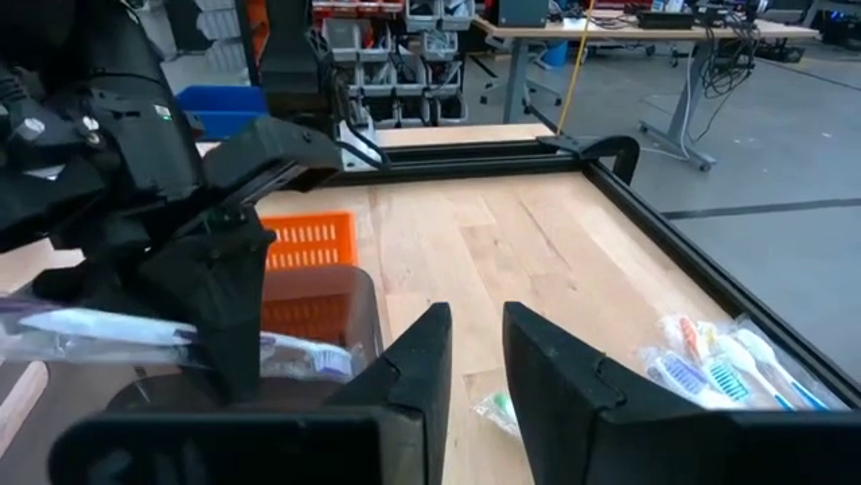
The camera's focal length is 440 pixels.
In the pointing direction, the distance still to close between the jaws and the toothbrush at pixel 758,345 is 7.6 inches.
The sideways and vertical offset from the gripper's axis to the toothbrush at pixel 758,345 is 9.6 inches right and 5.4 inches down.
